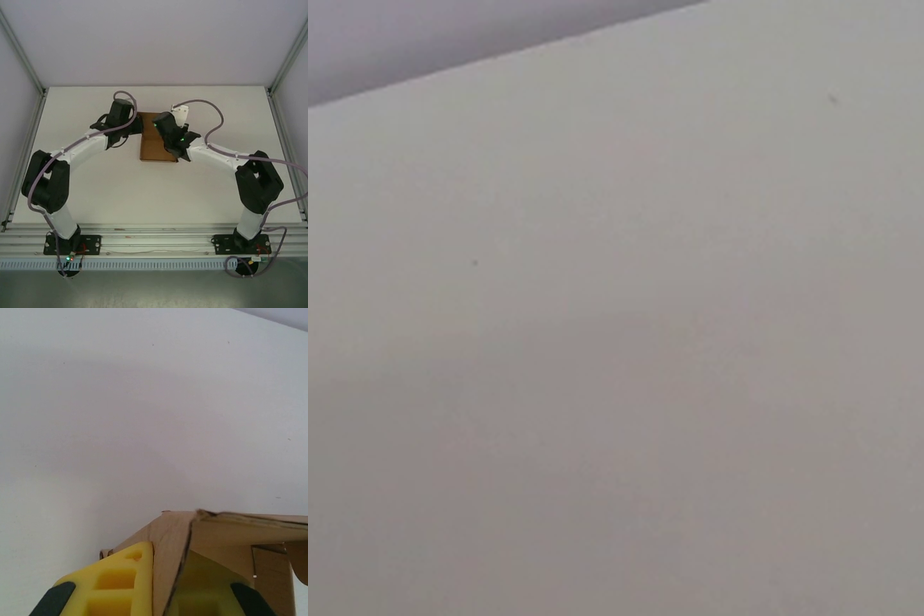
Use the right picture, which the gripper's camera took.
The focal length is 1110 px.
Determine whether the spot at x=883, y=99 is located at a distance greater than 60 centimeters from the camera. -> No
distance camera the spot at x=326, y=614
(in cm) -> 29.6 centimeters
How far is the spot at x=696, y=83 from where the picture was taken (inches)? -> 16.6 inches
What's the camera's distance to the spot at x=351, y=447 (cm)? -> 33.4 centimeters
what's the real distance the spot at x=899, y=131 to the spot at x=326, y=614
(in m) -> 0.245 meters
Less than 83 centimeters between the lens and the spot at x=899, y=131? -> Yes
